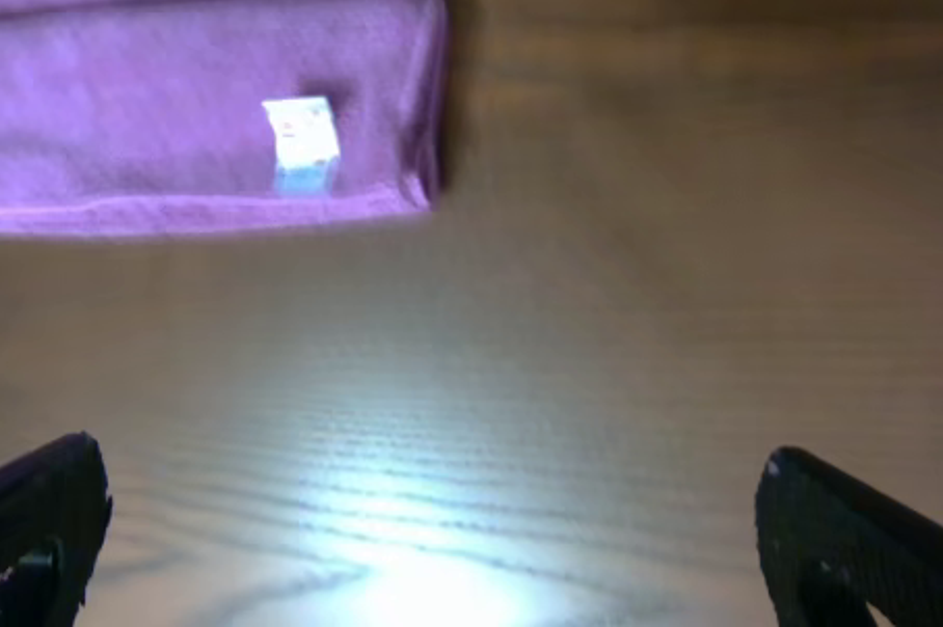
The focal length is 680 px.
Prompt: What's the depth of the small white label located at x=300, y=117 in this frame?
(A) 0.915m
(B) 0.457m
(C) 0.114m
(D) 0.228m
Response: (D)

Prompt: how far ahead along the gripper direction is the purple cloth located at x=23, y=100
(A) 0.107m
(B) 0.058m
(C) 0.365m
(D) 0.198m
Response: (D)

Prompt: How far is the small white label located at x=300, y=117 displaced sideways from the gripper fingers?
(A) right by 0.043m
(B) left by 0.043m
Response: (B)

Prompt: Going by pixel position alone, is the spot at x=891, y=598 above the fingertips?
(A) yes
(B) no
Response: (B)

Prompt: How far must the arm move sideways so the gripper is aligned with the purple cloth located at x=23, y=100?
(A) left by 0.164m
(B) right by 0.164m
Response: (A)

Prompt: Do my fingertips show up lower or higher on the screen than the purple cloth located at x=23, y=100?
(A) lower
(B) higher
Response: (A)

